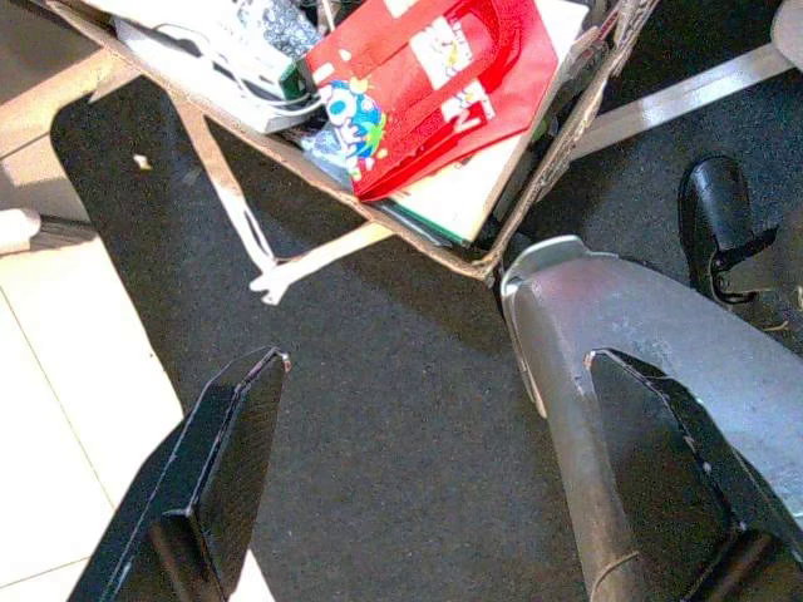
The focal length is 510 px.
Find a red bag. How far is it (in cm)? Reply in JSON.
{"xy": [424, 82], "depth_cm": 42.6}
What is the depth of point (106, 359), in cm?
70.7
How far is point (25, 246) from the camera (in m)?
0.619
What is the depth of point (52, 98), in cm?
64.4
